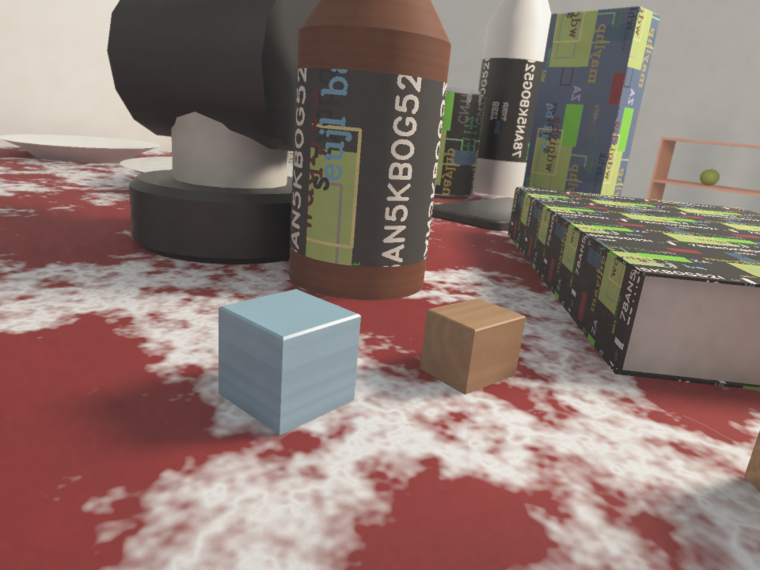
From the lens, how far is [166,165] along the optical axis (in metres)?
0.518

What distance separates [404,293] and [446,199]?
34.3 centimetres

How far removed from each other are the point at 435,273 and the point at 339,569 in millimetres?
199

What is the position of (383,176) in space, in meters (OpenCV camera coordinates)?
(0.001, -0.043, 0.215)

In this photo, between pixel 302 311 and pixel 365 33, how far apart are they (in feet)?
0.387

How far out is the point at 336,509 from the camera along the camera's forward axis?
107 millimetres

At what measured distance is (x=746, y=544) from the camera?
108 millimetres

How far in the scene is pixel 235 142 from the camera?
264mm

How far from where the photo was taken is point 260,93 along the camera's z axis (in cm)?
23.8

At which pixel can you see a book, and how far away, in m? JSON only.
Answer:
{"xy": [651, 281], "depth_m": 0.172}

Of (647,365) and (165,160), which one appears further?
(165,160)

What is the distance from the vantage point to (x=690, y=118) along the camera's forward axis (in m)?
3.075

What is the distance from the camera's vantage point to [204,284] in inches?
9.10

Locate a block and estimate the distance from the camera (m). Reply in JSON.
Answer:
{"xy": [471, 344], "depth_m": 0.152}

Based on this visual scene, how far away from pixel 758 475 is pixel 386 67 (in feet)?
0.563

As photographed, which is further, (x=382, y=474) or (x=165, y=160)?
(x=165, y=160)

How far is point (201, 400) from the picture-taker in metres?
0.142

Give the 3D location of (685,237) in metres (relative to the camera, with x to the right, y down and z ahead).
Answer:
(0.137, -0.021, 0.240)
